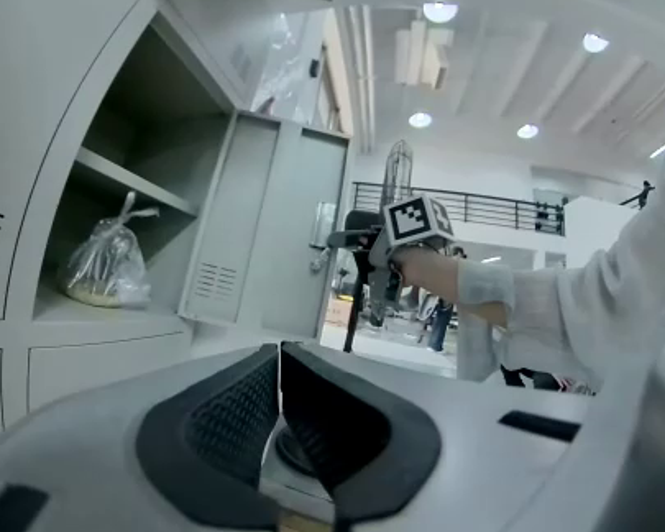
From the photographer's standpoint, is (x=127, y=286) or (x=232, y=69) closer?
(x=127, y=286)

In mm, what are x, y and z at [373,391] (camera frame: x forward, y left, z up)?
(78, -14, -39)

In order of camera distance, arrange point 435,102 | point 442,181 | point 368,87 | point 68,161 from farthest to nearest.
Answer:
point 442,181, point 435,102, point 368,87, point 68,161

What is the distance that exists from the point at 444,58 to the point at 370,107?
190.4 centimetres

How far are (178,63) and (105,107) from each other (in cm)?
32.2

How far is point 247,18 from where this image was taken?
1.141ft

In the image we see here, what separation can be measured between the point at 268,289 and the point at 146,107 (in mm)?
502

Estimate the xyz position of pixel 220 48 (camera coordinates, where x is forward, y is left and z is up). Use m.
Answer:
(0.309, 0.183, 0.391)

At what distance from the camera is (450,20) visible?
2.924 meters

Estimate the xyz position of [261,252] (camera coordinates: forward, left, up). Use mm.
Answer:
(427, 124, 23)

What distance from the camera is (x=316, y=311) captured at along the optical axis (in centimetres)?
45.5

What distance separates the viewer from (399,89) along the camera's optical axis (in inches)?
183.40

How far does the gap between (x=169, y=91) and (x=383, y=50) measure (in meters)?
5.117

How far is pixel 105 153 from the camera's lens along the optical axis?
41.1 centimetres

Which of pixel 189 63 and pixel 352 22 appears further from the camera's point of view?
pixel 352 22

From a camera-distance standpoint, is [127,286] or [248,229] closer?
[127,286]

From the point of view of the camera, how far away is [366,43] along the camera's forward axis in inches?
127.73

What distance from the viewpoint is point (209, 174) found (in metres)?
0.425

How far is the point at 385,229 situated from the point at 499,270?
162 millimetres

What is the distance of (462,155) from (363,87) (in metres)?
3.130

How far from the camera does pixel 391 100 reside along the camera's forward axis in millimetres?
5038

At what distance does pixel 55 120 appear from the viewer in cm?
11.3

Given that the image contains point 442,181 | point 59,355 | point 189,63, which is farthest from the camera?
point 442,181
